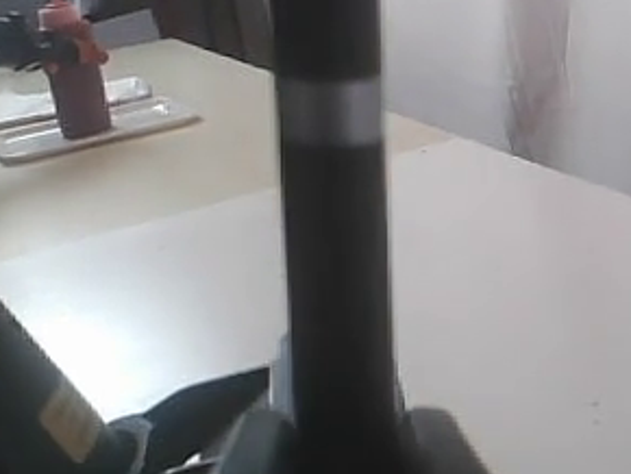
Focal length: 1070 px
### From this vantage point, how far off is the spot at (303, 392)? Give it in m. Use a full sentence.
The range from the camera to the spot at (303, 392) is 0.100 m.

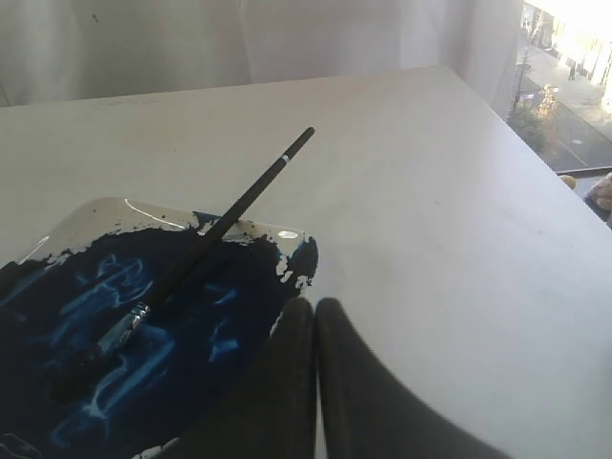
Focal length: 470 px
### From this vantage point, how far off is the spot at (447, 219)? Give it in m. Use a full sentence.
The range from the camera to the spot at (447, 219) is 0.410 m.

